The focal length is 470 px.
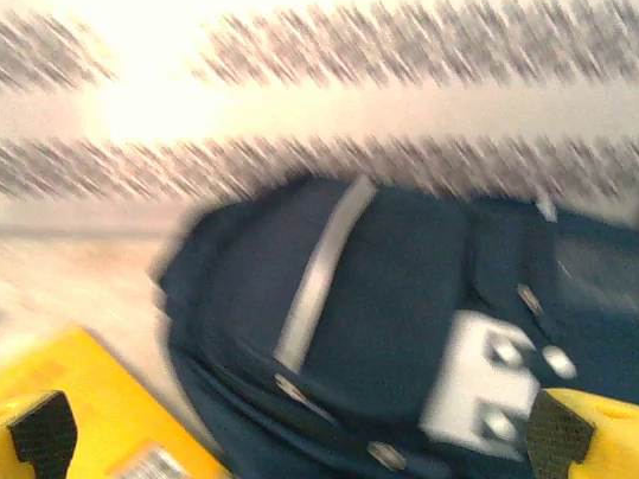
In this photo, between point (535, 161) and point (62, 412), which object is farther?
point (535, 161)

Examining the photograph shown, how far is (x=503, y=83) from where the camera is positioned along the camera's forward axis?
46.7 centimetres

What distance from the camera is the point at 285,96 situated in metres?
0.483

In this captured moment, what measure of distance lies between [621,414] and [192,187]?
20.28 inches

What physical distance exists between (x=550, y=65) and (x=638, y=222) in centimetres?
21.4

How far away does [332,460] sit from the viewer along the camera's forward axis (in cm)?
27.6

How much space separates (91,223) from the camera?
0.571 metres

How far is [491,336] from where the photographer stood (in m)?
0.350

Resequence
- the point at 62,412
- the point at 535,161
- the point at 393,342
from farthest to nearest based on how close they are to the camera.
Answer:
the point at 535,161, the point at 393,342, the point at 62,412

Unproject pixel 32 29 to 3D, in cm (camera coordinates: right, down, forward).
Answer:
(-28.9, -21.2, 45.2)

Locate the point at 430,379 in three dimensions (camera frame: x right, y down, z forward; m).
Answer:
(0.074, 0.094, 0.315)

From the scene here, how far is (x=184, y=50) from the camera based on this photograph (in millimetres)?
460

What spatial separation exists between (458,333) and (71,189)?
0.472m

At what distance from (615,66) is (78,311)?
56.9cm

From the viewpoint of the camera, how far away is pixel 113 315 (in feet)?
1.436

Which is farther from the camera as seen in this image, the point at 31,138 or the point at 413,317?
the point at 31,138

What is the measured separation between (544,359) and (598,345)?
0.137ft

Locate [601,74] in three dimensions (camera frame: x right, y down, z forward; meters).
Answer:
(0.273, -0.160, 0.458)

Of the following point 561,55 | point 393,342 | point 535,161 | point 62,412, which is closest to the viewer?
point 62,412

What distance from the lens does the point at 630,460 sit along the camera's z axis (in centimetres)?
6.9

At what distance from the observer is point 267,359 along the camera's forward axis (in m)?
0.309

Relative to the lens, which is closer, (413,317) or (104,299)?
(413,317)

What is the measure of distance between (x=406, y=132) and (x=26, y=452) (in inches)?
18.53
